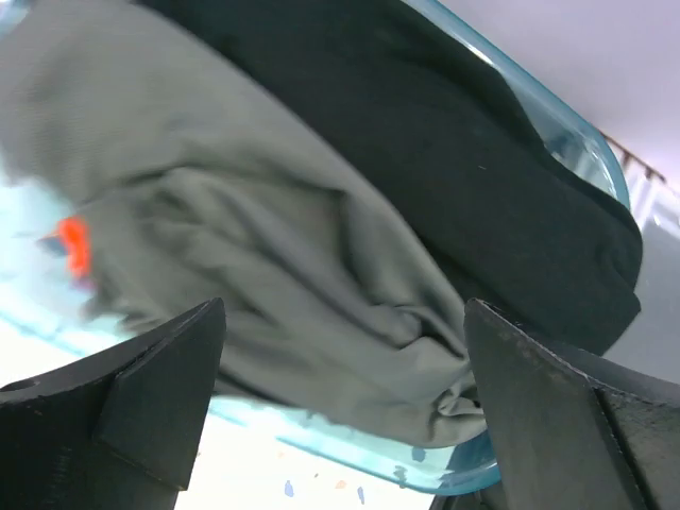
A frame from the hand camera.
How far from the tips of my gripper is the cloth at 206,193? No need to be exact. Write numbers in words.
Ninety-two millimetres.
